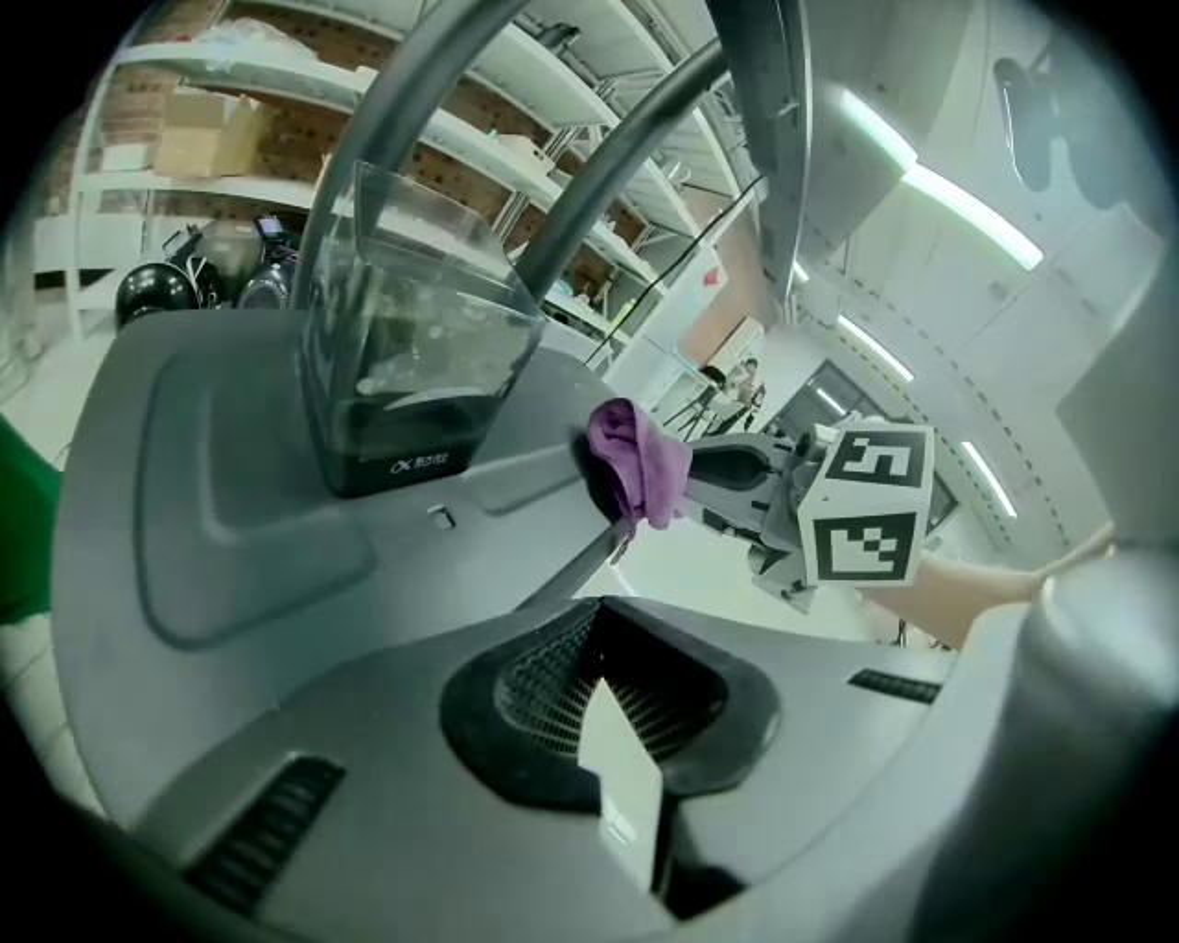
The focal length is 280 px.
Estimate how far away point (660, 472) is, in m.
0.19
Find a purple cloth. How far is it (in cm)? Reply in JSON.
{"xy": [649, 463], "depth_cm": 19.5}
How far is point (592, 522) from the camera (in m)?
0.17
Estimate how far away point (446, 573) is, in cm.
9.9
